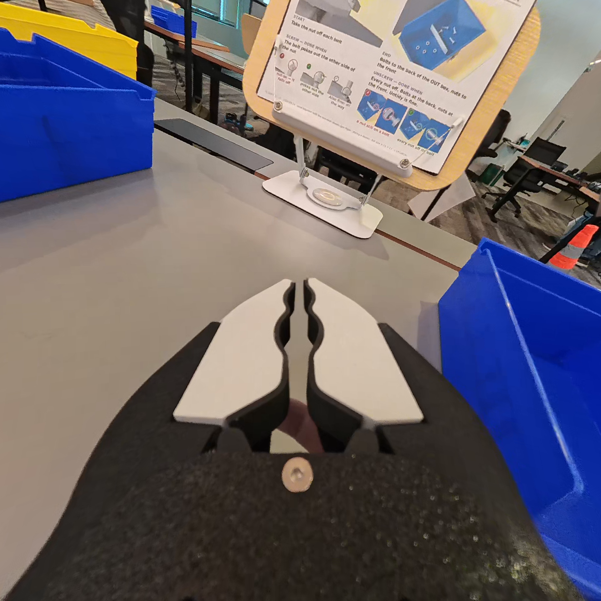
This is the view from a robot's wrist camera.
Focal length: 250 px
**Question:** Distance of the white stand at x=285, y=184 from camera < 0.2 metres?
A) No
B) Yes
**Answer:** A

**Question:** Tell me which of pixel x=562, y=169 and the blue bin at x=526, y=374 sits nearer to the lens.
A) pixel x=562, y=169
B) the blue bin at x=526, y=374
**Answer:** B

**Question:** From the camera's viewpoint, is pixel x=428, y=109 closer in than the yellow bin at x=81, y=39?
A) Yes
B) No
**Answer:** A

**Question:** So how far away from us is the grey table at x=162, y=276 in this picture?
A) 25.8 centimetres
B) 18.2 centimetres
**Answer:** A

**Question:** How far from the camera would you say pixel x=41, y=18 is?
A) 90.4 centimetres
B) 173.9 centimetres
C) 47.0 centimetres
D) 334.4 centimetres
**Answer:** C

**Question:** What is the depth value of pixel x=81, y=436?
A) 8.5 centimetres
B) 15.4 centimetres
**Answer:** B

